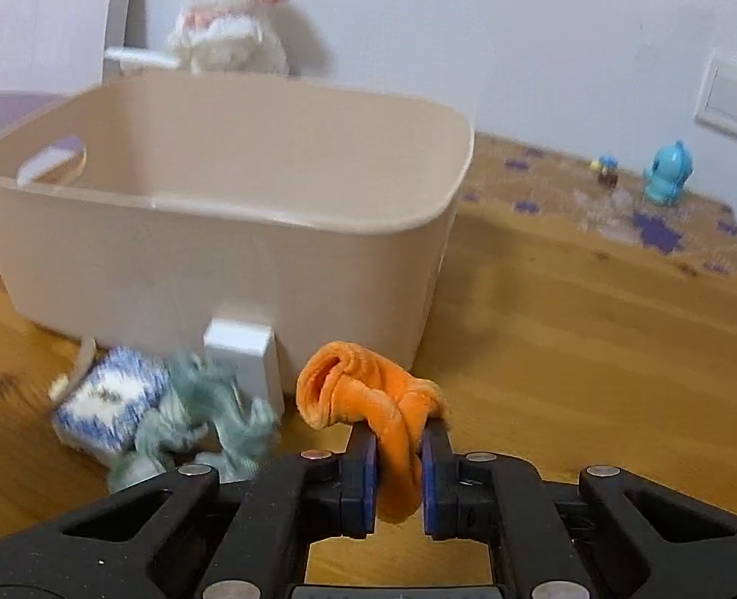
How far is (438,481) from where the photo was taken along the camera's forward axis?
3.90 inches

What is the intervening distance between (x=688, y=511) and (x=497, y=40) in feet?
2.12

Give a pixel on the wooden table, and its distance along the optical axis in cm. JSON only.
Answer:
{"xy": [591, 363], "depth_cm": 34.5}

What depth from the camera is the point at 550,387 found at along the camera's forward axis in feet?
1.07

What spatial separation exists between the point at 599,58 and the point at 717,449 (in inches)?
18.75

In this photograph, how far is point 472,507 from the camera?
9.3cm

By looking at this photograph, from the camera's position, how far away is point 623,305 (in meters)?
0.40

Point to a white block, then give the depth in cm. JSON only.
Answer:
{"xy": [243, 358], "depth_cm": 25.3}

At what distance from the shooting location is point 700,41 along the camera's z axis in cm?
51.1

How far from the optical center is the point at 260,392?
0.26 metres

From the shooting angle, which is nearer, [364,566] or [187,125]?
[364,566]

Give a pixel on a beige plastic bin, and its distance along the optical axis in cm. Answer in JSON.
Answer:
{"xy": [225, 258], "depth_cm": 24.1}

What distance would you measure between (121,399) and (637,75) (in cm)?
61.9

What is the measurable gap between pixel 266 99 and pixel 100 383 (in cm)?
24.7

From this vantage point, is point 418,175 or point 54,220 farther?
point 418,175

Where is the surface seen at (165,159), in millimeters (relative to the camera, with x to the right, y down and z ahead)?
(-177, -121, 452)

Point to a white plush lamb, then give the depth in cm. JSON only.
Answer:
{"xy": [227, 11], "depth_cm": 59.5}

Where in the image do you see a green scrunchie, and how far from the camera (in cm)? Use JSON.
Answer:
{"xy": [209, 415], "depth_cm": 25.0}

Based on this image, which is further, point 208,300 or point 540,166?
point 540,166

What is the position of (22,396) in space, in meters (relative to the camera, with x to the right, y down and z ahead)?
(-0.212, 0.058, 0.291)

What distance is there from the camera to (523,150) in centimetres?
64.7

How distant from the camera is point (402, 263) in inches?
9.43

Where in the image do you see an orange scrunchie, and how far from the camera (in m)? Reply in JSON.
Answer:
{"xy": [372, 399], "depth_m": 0.128}
